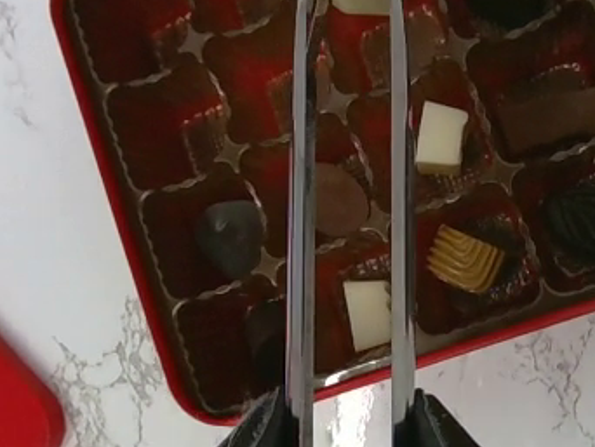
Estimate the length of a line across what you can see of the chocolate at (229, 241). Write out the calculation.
Real size ≈ 3.0 cm
Edges: (229, 202), (229, 279)
Size in pixels = 279 - 202 = 77 px
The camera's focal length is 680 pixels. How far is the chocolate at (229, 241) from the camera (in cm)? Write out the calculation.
Depth = focal length · real size / size in pixels = 680 · 3.0 / 77 = 26.5 cm
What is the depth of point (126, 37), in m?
0.269
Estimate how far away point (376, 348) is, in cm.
25.1
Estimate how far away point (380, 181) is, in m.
0.237
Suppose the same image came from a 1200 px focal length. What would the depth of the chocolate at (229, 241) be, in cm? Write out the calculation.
Depth = focal length · real size / size in pixels = 1200 · 3.0 / 77 = 46.8 cm
